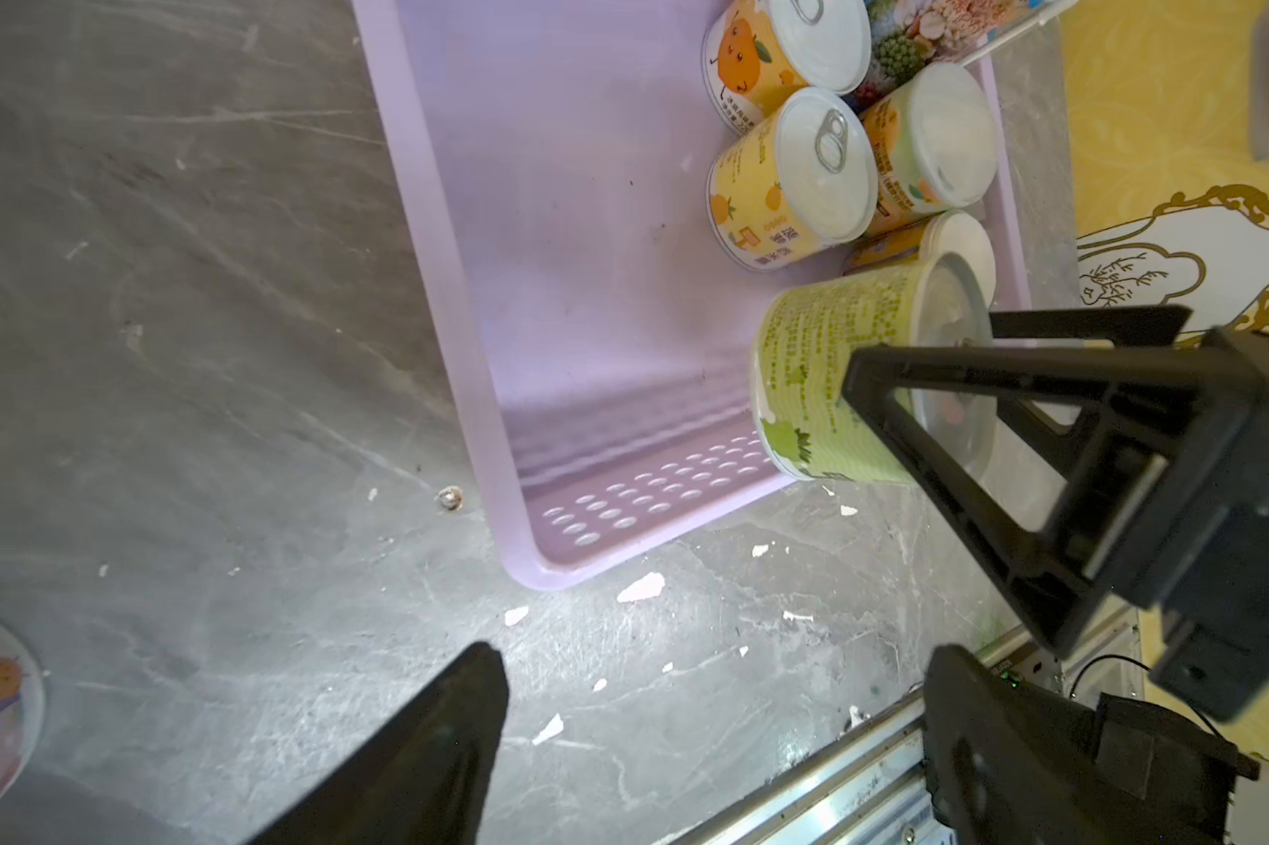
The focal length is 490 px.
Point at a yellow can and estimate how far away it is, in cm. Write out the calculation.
Position in the image: (790, 186)
Edge pixels: (709, 209), (869, 148)
Size in pixels = sqrt((869 - 709)^2 + (209 - 148)^2) = 171 px
Real size ≈ 9.3 cm
Distance from the camera = focal length * real size / size in pixels = 490 * 9.3 / 171 = 26.6 cm
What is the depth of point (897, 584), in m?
0.367
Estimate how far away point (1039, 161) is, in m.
0.515
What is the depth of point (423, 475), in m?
0.209
